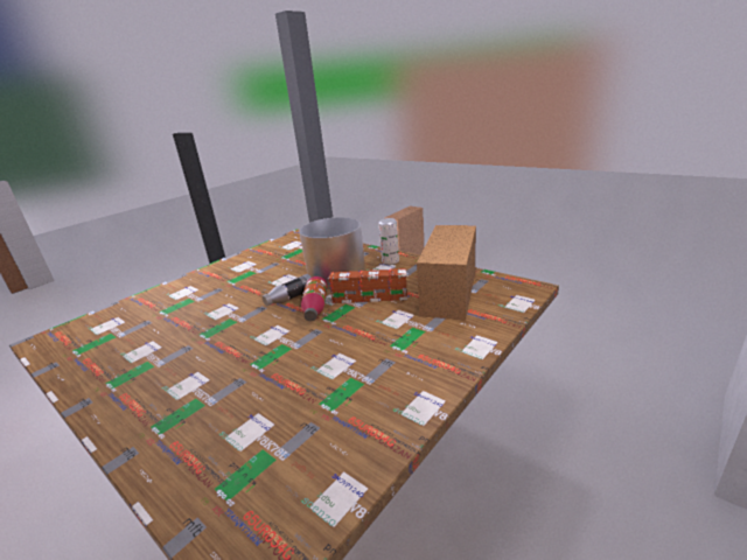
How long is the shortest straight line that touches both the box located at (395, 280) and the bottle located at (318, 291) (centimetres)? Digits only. 1.4
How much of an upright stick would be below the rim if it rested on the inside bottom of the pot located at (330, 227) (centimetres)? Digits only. 14.6
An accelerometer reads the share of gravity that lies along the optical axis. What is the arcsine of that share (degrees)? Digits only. 26
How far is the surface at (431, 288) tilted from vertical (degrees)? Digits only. 0
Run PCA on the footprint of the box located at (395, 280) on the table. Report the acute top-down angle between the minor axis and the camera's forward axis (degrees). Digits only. 3
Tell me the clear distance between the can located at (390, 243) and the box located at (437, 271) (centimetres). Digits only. 13.3
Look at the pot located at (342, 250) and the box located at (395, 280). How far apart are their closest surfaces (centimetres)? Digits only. 4.5
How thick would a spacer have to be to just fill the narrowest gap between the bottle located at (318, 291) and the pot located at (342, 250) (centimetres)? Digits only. 2.7
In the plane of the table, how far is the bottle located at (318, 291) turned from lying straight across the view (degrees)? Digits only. 88
